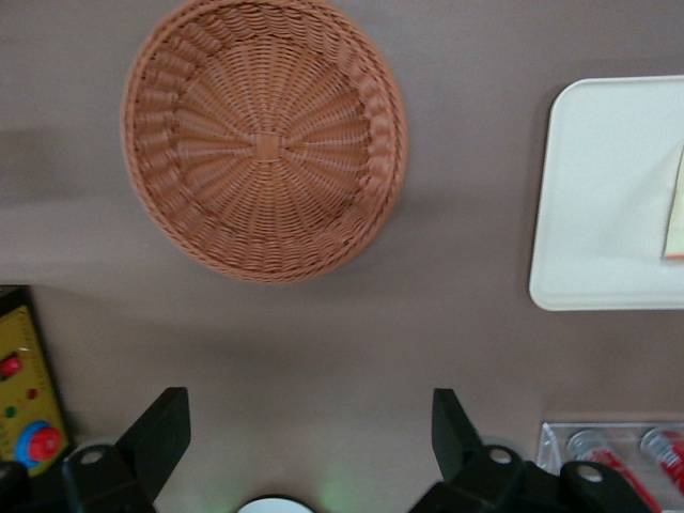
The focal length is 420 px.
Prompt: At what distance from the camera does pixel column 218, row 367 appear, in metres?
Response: 0.575 m or so.

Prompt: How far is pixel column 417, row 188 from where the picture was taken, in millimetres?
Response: That's 480 mm.

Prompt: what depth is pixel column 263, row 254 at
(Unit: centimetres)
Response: It's 48.4 cm away.

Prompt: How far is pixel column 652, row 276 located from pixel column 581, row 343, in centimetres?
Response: The distance is about 11.7 cm.

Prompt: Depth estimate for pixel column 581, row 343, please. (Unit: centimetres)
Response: Around 53.9 cm.

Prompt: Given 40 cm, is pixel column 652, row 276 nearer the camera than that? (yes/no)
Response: No.

